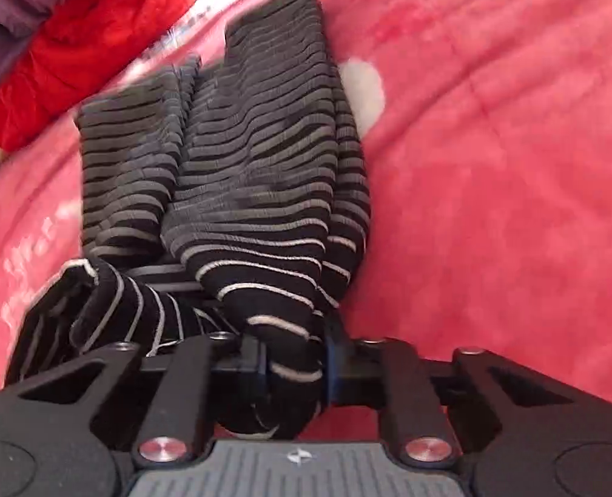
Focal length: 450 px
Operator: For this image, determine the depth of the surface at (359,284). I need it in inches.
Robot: The camera is 7.3 in from the surface at (359,284).
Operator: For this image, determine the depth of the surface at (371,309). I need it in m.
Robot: Close to 0.178 m.
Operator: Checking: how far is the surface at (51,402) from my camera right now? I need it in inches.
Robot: Somewhere near 2.6 in.
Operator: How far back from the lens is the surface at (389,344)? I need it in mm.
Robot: Roughly 97 mm from the viewpoint.
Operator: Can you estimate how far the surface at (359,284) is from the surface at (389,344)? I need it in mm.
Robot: They're about 89 mm apart.
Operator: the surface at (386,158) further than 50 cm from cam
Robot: no
